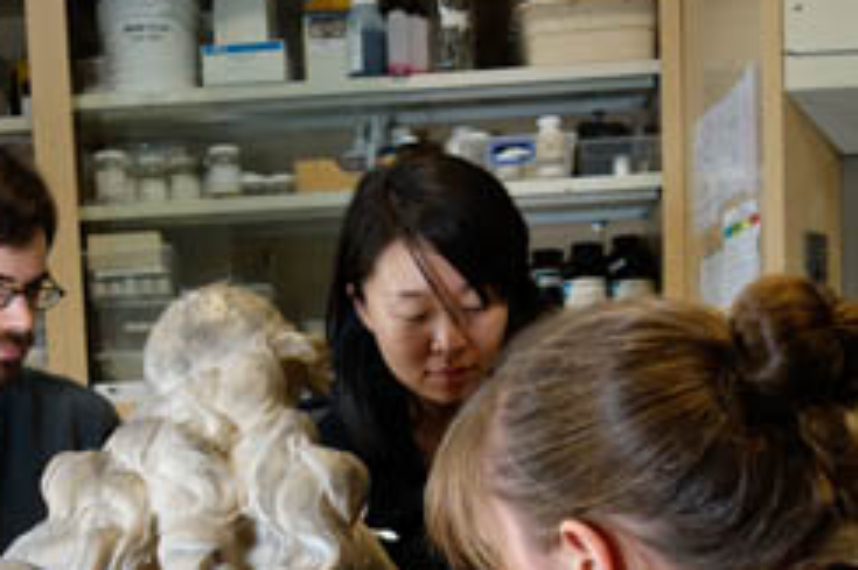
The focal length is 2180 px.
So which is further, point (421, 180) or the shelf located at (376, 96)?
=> the shelf located at (376, 96)
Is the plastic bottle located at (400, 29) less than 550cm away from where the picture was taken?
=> yes
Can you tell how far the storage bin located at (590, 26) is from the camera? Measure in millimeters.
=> about 3567mm
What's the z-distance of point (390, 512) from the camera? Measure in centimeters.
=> about 244.6cm
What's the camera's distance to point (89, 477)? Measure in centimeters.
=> about 206.4cm
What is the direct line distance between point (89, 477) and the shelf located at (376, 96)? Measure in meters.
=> about 1.797m
